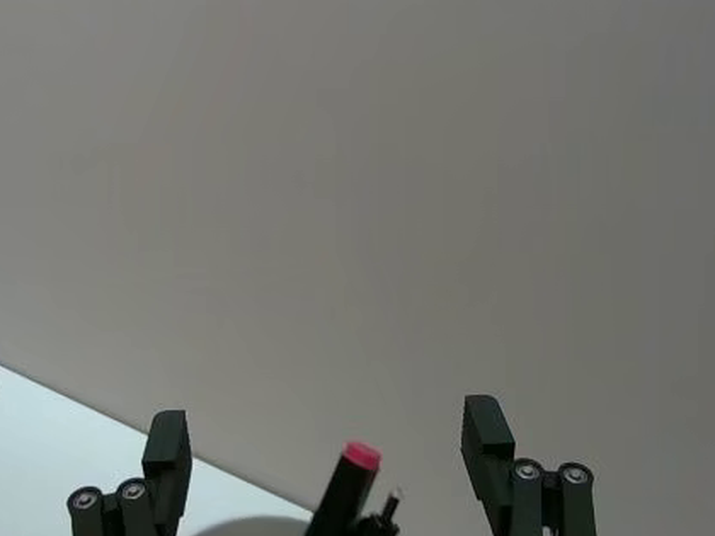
what depth is pixel (646, 208) at
Measure in inches.
11.2 inches

Report the depth value at pixel (475, 70). Measure in inches.
11.7 inches

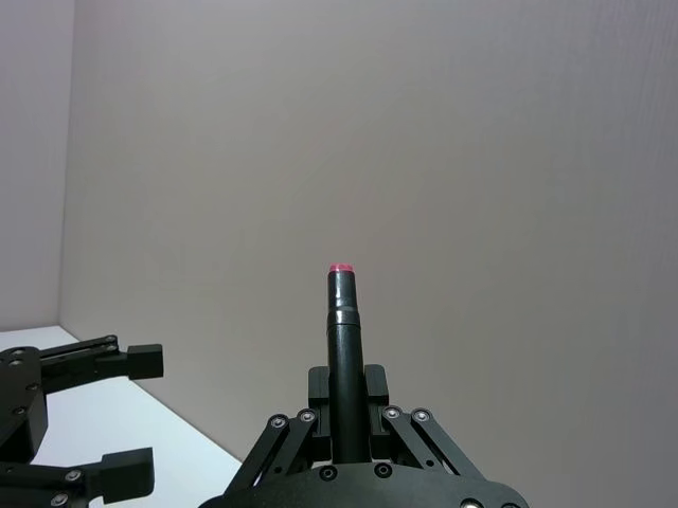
what depth is pixel (585, 104) at
Measure in inches.
9.4 inches

Report the depth value at pixel (155, 363). Measure in inches.
9.5 inches

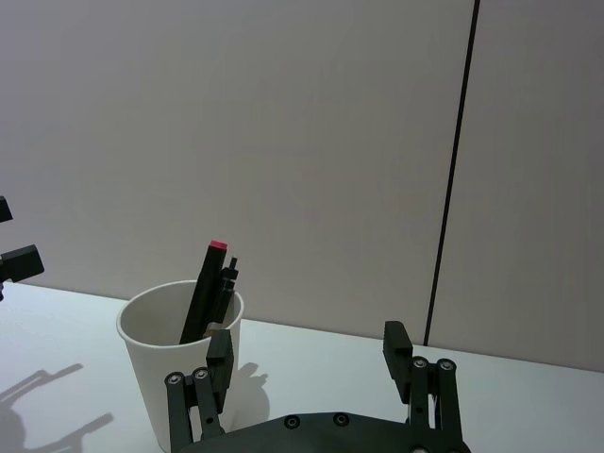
what depth is pixel (405, 226) at
Measure in inches.
14.9 inches

Report the depth value at pixel (159, 20). Measure in inches.
14.2 inches

